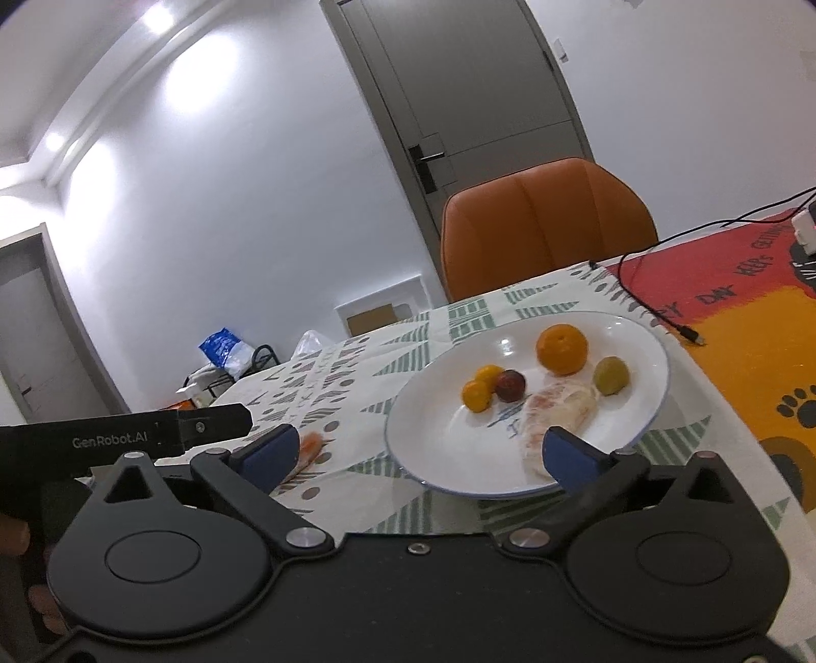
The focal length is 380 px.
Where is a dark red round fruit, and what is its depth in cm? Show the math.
Position in the image: (511, 385)
Edges: (507, 402), (513, 370)
Apparent size = sqrt((513 - 507)**2 + (402 - 370)**2) = 33 px
True size ~ 2.5 cm
Depth = focal length * true size / apparent size = 380 * 2.5 / 33 = 28.8 cm
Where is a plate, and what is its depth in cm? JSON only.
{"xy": [454, 450], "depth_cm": 26.6}
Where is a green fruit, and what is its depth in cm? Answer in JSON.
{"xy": [610, 376], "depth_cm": 24.0}
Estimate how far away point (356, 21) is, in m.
1.33
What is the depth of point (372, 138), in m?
1.56
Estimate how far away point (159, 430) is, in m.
0.14
